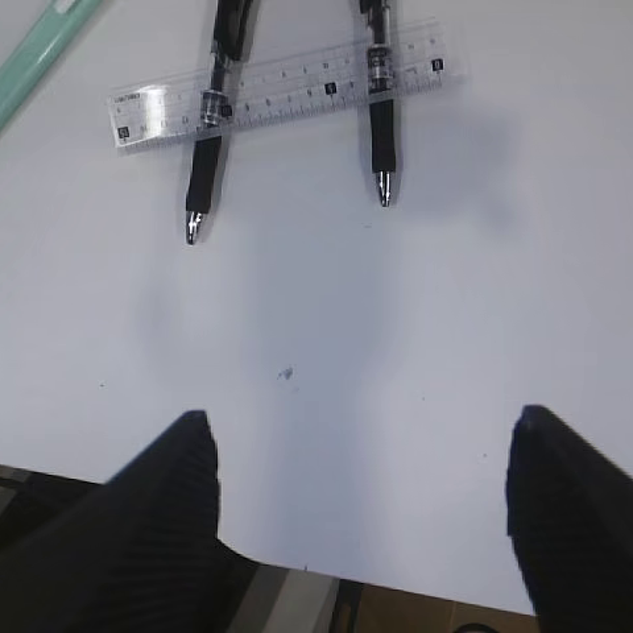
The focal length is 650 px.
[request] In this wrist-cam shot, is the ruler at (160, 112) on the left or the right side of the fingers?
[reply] left
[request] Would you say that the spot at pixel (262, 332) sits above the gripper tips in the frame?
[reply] yes
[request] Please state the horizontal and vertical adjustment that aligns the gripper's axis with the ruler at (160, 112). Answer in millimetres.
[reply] left by 89 mm; up by 23 mm
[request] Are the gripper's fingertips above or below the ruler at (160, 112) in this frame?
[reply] below
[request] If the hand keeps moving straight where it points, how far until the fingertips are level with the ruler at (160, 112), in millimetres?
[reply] roughly 216 mm
